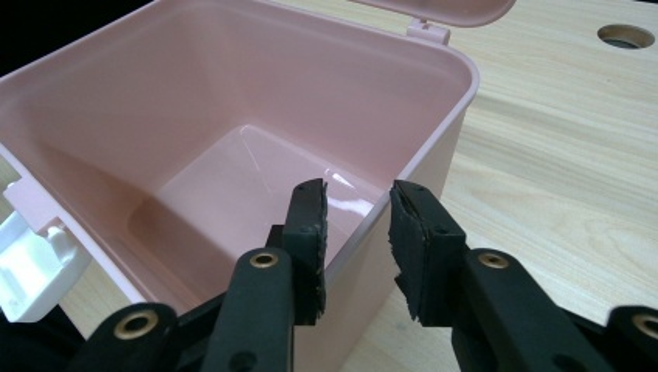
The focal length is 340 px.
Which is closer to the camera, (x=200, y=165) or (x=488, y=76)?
(x=200, y=165)

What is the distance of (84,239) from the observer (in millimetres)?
89

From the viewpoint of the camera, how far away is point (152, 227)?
262 millimetres

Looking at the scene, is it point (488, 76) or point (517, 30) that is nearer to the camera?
point (488, 76)

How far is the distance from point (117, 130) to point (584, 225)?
0.33 m

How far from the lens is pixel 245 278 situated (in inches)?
2.49

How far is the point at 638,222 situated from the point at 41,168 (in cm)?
38.9

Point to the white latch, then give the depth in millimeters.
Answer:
(27, 272), 122 millimeters

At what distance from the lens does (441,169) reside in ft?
0.54

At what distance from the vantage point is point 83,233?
93 millimetres

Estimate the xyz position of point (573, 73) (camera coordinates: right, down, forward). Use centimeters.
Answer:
(24.0, -10.9, 32.7)

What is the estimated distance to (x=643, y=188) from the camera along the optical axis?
242 mm

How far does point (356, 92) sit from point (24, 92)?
19.0cm

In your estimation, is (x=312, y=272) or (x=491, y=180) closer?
(x=312, y=272)

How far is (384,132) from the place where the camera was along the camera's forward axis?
218mm

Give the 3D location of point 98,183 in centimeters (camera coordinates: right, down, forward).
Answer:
(-16.5, -0.1, 24.0)

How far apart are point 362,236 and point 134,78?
0.22m

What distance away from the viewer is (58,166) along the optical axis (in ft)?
0.70
